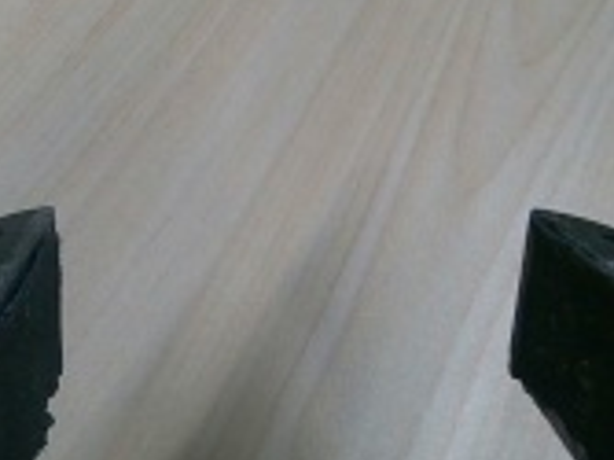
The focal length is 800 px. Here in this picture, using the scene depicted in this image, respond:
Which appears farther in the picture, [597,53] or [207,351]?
[597,53]

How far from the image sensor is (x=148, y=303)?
0.14 metres

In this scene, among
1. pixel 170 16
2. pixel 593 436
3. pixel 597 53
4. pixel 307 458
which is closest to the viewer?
pixel 593 436

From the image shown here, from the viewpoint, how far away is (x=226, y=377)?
0.455ft

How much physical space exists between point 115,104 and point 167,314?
4.4 cm

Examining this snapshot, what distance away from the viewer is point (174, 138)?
6.08 inches

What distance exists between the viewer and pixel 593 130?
0.18 meters

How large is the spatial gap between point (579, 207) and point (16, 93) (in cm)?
11.7

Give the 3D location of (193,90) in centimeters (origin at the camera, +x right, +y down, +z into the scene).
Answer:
(-2.3, -2.8, 16.0)

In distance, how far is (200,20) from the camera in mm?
167

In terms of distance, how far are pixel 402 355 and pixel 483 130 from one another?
5.5 centimetres

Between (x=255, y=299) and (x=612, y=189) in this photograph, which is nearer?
(x=255, y=299)

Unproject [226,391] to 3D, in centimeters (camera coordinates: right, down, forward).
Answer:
(-1.4, 2.8, 13.7)

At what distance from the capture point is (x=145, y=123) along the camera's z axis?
0.505ft

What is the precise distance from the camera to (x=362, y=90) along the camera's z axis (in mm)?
171

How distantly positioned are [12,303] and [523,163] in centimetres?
12.4

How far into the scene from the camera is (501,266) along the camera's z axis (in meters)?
0.16

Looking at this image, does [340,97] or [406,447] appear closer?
[406,447]

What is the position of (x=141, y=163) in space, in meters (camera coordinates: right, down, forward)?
(-0.032, -0.013, 0.150)

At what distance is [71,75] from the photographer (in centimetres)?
15.4

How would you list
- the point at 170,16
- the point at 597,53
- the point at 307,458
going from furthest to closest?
the point at 597,53
the point at 170,16
the point at 307,458

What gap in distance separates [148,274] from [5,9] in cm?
6.3

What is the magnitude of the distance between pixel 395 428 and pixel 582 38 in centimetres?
10.6
